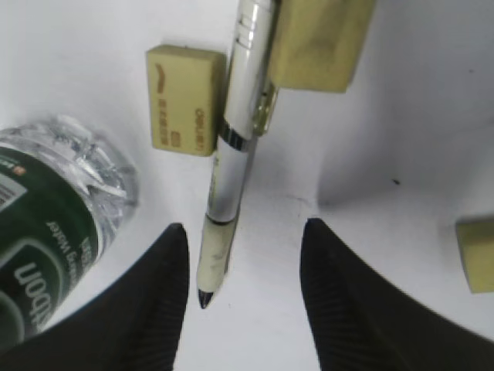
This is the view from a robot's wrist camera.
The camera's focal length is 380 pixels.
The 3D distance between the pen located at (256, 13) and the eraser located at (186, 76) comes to 27mm.
